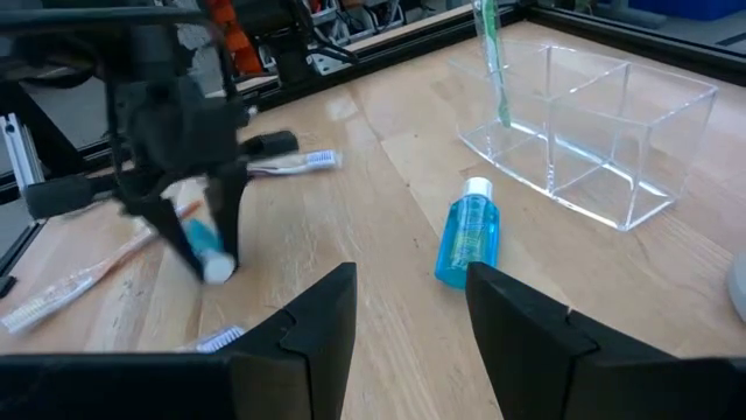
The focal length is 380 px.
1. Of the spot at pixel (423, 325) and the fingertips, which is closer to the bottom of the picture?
The spot at pixel (423, 325).
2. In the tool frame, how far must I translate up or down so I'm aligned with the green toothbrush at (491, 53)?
Up by 7.1 cm.
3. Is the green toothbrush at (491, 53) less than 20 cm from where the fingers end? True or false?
False.
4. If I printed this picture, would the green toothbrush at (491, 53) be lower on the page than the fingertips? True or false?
False.
